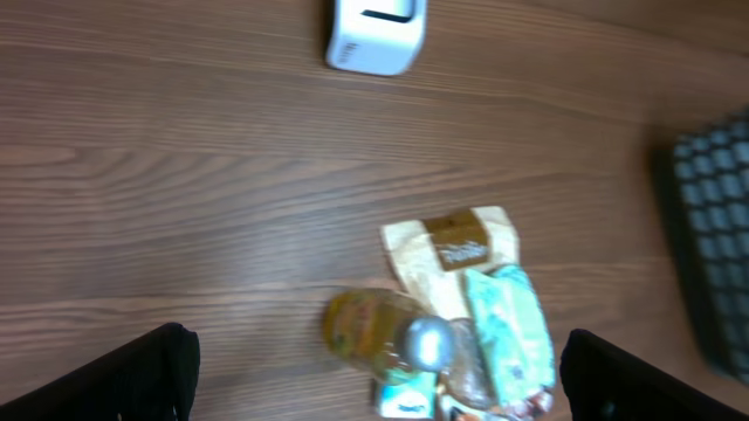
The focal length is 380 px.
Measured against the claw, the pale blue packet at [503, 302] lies right.
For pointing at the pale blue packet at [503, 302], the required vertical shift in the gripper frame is down.
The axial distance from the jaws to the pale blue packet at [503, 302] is 0.221 m.
